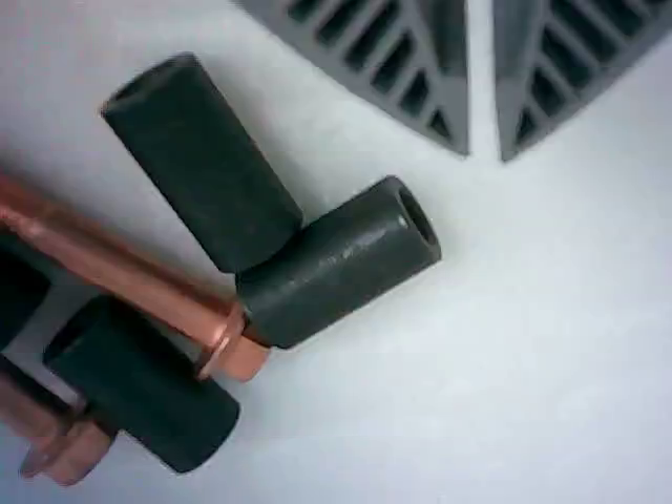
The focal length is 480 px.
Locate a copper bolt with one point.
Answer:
(106,264)

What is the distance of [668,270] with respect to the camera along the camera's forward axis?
0.548 feet

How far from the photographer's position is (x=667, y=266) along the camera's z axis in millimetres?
167
